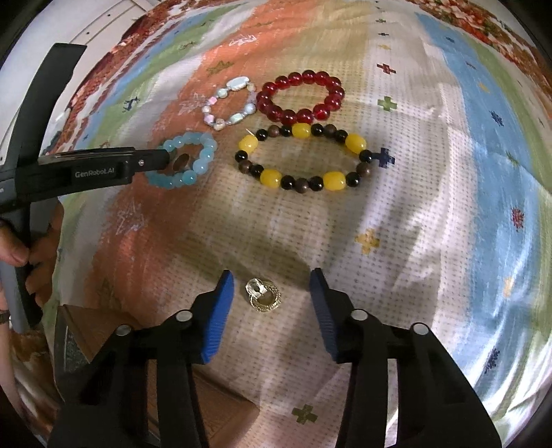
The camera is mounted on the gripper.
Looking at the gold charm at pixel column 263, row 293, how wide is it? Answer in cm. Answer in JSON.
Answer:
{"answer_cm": 1.8}
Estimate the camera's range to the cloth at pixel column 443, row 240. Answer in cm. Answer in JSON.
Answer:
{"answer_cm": 10.3}
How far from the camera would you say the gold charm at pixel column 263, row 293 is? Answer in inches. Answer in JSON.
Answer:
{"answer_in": 4.8}
